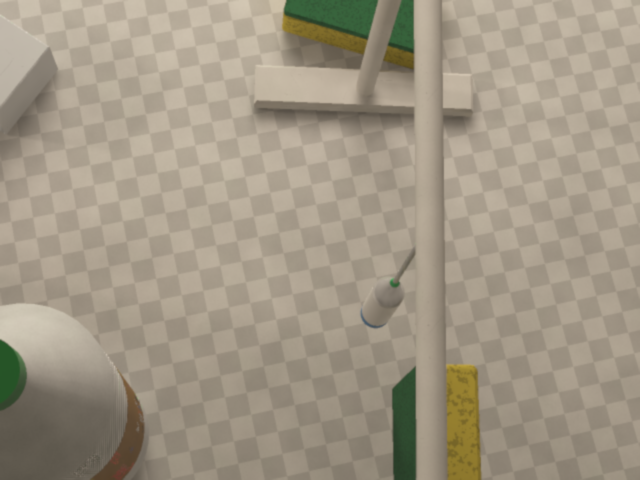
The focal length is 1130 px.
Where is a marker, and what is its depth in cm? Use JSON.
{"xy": [382, 302], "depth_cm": 65.0}
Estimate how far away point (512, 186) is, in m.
0.827
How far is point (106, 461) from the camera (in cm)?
60.0
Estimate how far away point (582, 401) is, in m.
0.791
